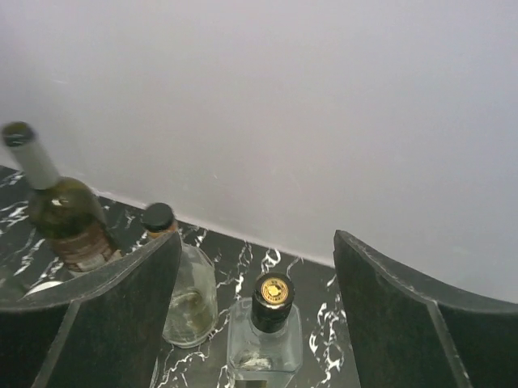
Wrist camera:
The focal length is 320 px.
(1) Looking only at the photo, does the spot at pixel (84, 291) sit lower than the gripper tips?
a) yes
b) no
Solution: a) yes
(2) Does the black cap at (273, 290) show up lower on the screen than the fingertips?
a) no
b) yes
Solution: b) yes
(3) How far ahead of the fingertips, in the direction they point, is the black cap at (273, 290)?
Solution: 1.1 centimetres
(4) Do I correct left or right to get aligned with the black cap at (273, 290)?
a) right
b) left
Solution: a) right
